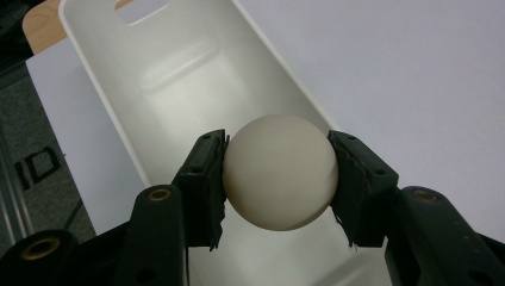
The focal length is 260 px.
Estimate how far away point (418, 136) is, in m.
0.215
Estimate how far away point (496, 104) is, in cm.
21.7
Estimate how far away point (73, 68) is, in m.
0.268
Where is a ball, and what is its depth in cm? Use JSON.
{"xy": [279, 163], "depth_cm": 8.5}
